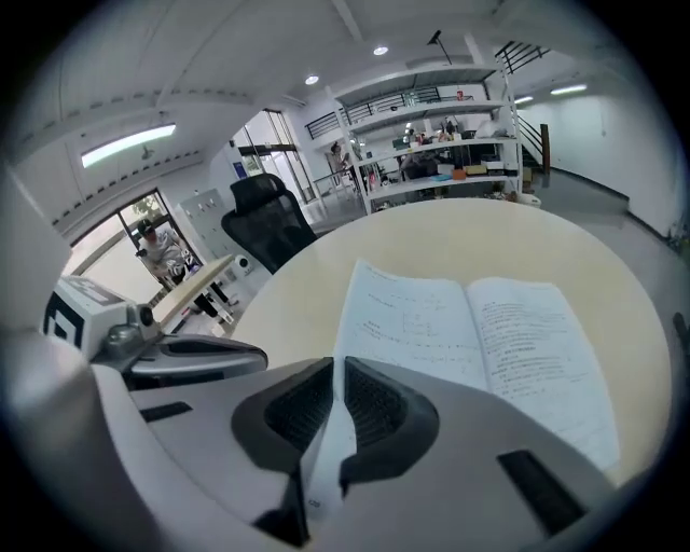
camera-to-surface at (422, 174) minus camera-to-surface at (473, 220), in meters? Leave out the unit.
1.636
Estimate depth: the surface at (345, 274). Use meters. Leave out the unit.
0.387
Tell me the distance from the viewpoint to the surface at (245, 189). Use meters. Leave out the unit.
0.705
Depth reading at the surface at (429, 204), in meters? Leave out the unit.
0.592
Which of the surface at (203, 179) and the surface at (286, 335) is at the greater distance from the camera?
surface at (203, 179)
Estimate, in the real 3D scene, the distance from the surface at (422, 174) to the surface at (345, 274). Use meters. Leave out the unit.
2.548
How far would I have to move to get from the surface at (429, 204) to the surface at (203, 179) in a straight line, in meters? Leave out the unit.
4.494
